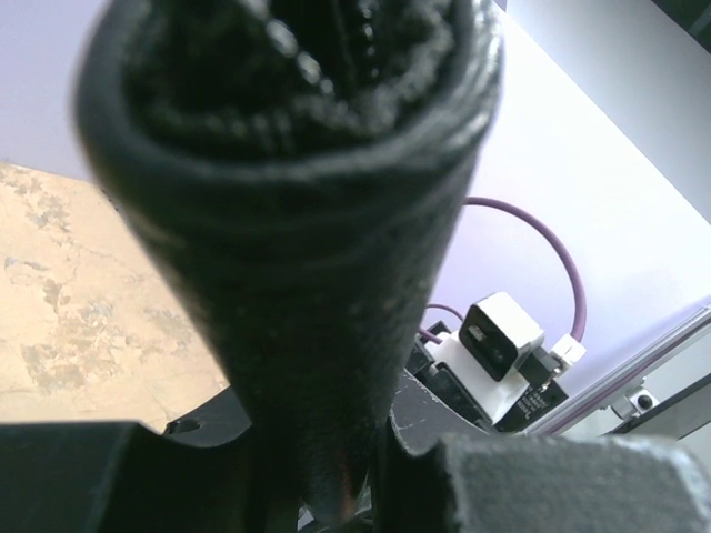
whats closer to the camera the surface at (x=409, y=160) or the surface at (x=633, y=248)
the surface at (x=409, y=160)
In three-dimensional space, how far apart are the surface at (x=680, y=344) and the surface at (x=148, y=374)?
95.0 cm
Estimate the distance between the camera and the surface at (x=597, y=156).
80.2 cm
